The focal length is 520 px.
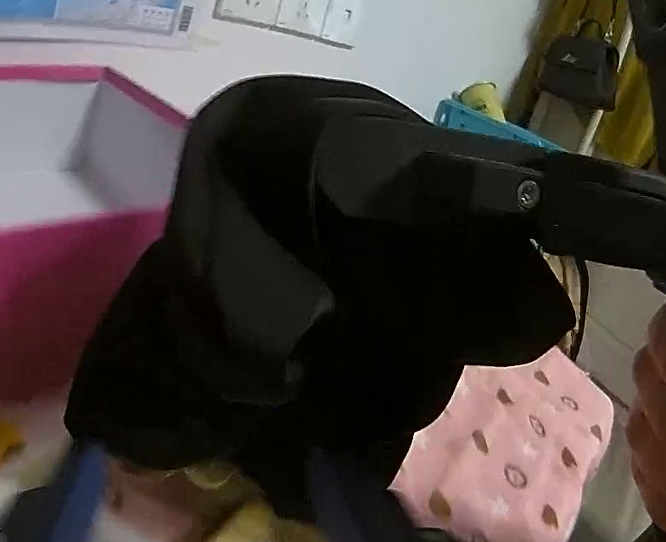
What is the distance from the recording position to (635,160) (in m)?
1.058

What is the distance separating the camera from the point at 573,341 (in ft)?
4.127

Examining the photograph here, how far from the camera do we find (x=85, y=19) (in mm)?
389

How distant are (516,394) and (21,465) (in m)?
0.377

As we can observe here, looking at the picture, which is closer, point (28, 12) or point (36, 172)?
point (28, 12)

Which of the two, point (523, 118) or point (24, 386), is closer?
point (24, 386)

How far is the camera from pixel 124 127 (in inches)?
15.80

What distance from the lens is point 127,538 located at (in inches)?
5.77

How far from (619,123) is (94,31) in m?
1.132

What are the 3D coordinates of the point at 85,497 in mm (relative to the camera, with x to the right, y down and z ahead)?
(-44, 42, 83)

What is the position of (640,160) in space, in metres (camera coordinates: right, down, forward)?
(0.736, -0.262, 1.059)

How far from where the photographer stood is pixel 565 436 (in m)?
0.396

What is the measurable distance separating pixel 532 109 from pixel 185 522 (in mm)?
1303

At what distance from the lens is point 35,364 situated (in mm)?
223

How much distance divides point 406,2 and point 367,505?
0.782 meters

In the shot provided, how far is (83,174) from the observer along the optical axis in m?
0.437

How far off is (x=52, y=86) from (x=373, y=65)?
1.634 feet

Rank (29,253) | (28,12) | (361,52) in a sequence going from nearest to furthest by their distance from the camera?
(29,253) < (28,12) < (361,52)

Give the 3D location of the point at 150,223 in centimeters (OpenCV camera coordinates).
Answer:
(-8.4, -2.3, 23.2)

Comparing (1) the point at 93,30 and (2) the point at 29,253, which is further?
(1) the point at 93,30

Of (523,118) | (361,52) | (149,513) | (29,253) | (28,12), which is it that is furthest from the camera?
(523,118)

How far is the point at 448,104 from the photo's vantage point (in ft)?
3.144

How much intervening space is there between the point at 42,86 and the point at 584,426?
0.551 meters
